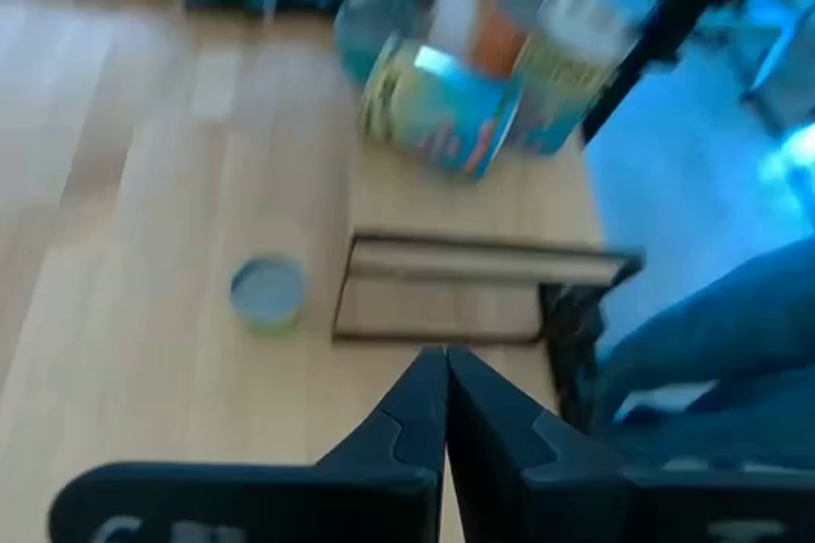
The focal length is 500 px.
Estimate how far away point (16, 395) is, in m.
0.388
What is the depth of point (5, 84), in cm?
51.8
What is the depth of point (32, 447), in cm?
37.4
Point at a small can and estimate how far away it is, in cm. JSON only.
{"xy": [439, 109], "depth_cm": 33.2}
